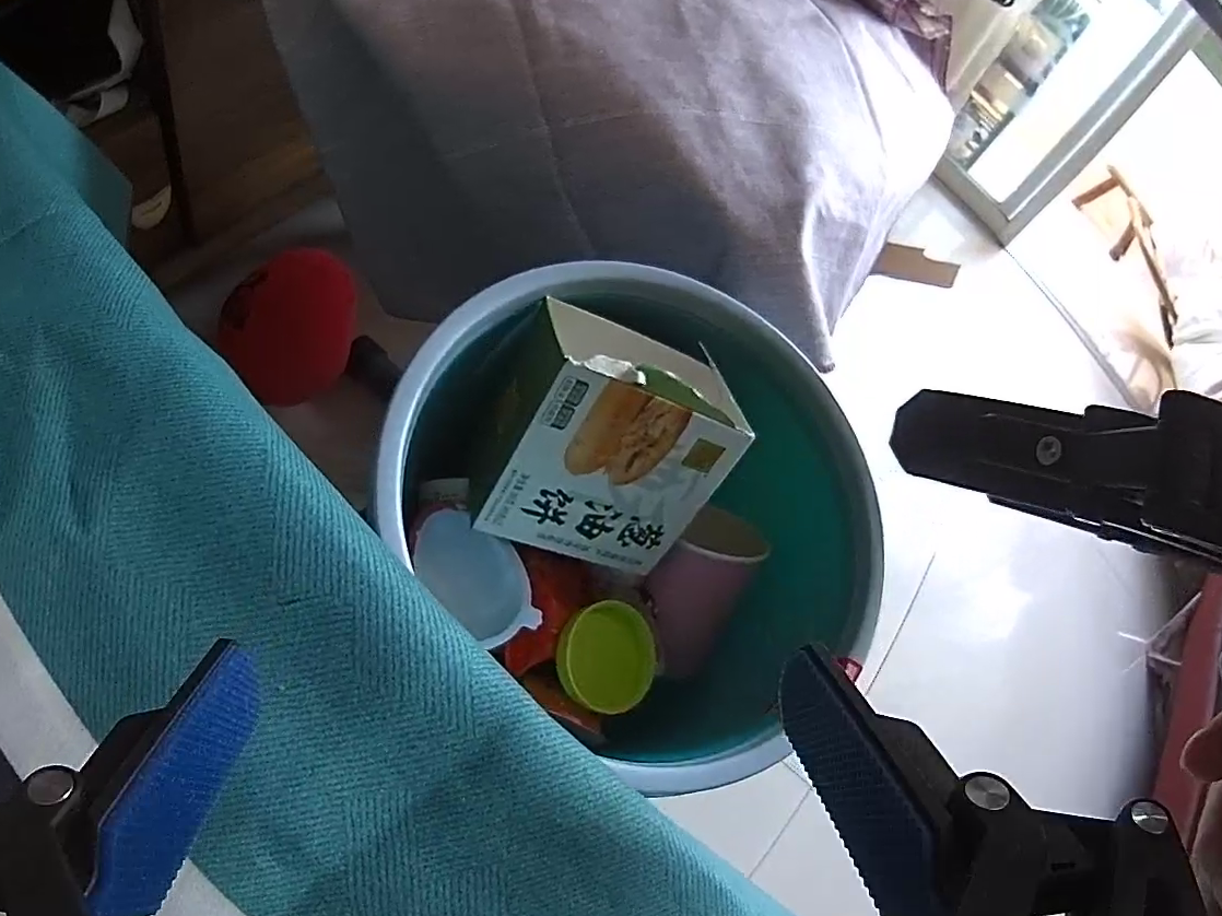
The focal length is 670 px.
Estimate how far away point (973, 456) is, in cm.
11.1
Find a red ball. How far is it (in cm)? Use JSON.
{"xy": [289, 318], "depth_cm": 60.6}
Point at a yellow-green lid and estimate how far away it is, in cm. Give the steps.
Position in the image: (603, 644)
Edges: (606, 600), (606, 714)
Span in pixels = 714 - 600 = 114 px
True span ≈ 5.7 cm
Depth = focal length × true span / span in pixels = 670 × 5.7 / 114 = 33.5 cm
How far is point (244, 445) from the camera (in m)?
0.180
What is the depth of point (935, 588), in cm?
81.3
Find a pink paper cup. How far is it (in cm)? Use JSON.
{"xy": [695, 589], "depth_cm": 33.0}
